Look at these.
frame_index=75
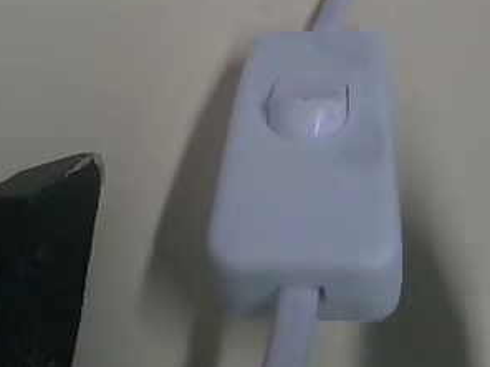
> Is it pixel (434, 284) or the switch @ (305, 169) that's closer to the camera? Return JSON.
{"value": "switch @ (305, 169)"}
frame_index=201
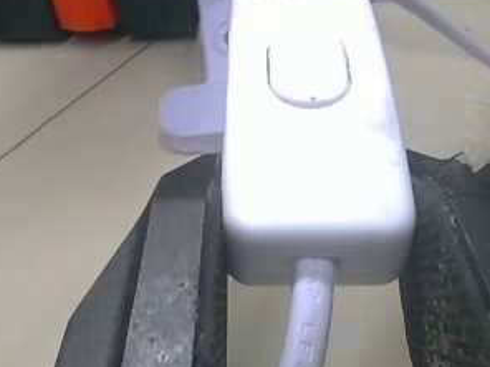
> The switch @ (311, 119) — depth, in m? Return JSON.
{"value_m": 0.087}
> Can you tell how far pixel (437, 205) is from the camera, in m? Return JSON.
{"value_m": 0.075}
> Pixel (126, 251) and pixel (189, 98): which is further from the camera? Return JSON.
{"value": "pixel (189, 98)"}
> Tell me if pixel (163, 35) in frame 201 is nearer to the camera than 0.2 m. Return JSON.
{"value": false}
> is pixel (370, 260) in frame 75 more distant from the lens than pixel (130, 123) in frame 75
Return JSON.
{"value": false}
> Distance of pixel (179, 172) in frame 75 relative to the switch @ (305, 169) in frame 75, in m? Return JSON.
{"value_m": 0.032}
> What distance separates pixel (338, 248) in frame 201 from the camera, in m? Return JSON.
{"value_m": 0.079}
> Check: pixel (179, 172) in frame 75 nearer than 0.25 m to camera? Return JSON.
{"value": true}
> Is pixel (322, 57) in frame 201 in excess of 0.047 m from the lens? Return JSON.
{"value": true}
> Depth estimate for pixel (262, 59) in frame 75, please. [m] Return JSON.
{"value_m": 0.112}
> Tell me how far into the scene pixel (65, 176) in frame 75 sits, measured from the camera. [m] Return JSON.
{"value_m": 0.089}
